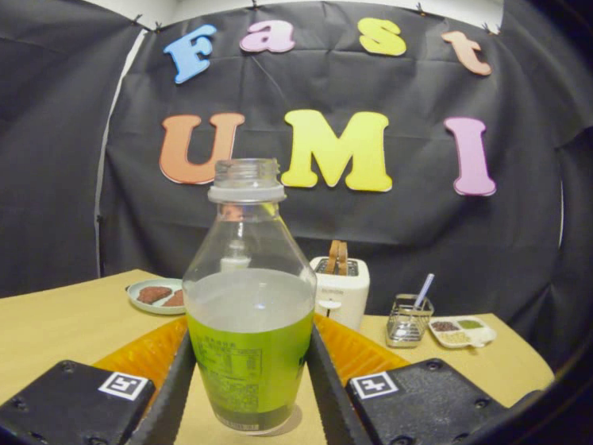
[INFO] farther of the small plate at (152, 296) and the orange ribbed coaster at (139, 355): The small plate.
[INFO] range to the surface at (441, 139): 64.9 centimeters.
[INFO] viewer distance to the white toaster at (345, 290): 42.9 centimeters.
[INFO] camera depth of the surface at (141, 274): 74.7 centimeters.
